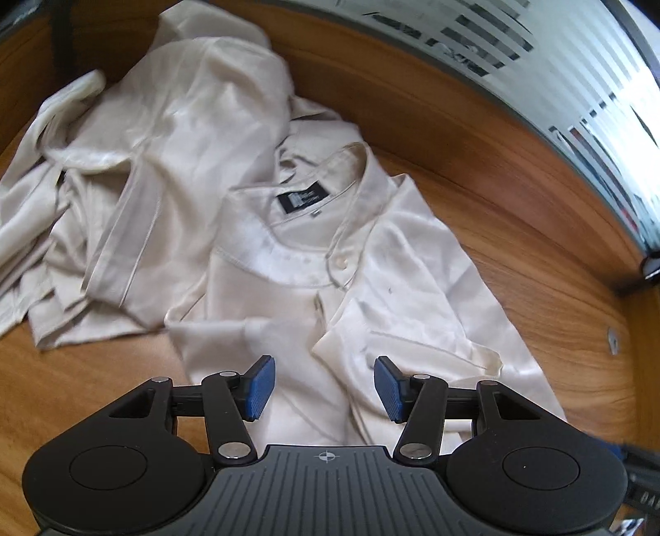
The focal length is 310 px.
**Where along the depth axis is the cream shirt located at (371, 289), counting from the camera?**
~24.9 cm

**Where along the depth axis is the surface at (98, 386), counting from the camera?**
~15.7 cm

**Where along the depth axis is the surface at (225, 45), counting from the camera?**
~20.4 cm

